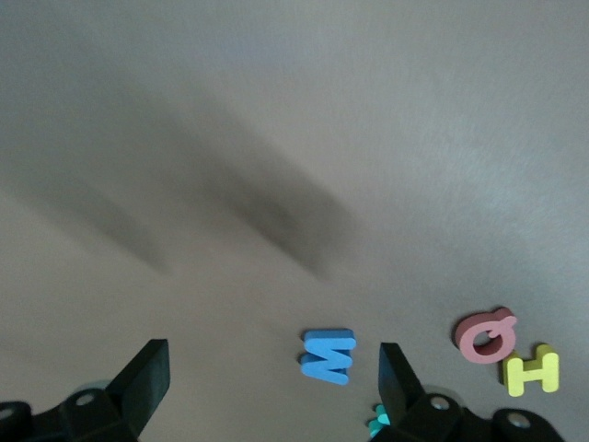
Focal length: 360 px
pixel (524, 354)-pixel (205, 123) closer to camera: pixel (205, 123)
pixel (150, 256) camera distance: 0.210 metres
pixel (559, 378) depth estimate: 0.229 metres
depth reading for pixel (260, 174): 0.188 metres
camera-to-pixel (305, 73) distance: 0.169 metres
distance from camera to pixel (289, 152): 0.183 metres
pixel (305, 73) ↔ pixel (260, 174) distance: 0.054 metres
